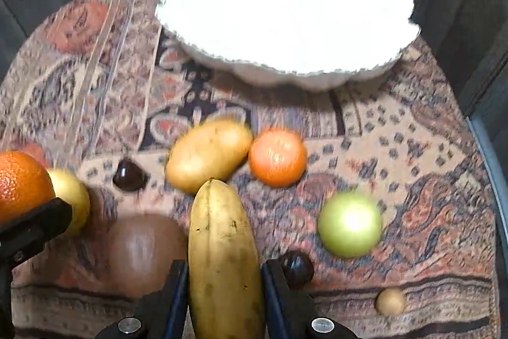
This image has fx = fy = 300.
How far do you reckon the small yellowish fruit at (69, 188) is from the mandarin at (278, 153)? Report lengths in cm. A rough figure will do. 17 centimetres
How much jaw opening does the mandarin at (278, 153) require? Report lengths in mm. 46 millimetres
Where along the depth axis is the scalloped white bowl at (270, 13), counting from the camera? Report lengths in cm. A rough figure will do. 32 centimetres
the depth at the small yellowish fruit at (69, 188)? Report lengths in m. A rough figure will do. 0.22 metres
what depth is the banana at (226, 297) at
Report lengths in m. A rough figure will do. 0.10 metres
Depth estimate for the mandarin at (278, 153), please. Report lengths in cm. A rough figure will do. 23 centimetres
